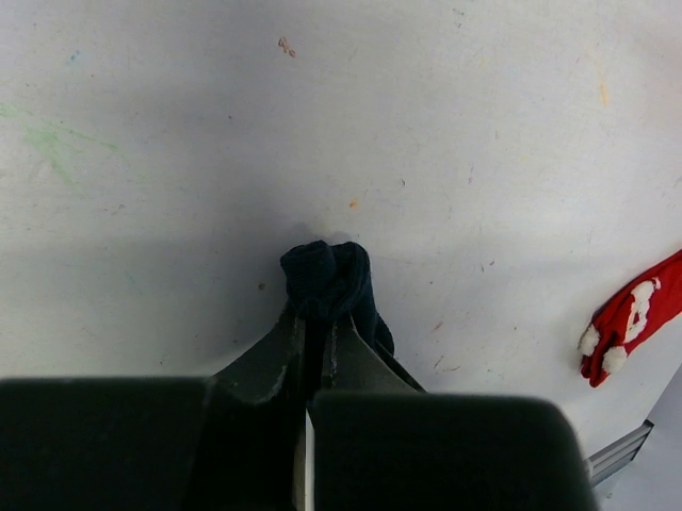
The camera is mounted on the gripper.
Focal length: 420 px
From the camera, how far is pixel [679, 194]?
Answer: 293 mm.
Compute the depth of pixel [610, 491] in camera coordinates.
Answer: 662 mm.
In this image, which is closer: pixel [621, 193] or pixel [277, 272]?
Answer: Pixel [277, 272].
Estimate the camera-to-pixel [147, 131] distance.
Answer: 106 mm.
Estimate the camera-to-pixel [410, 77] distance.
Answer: 139 mm.
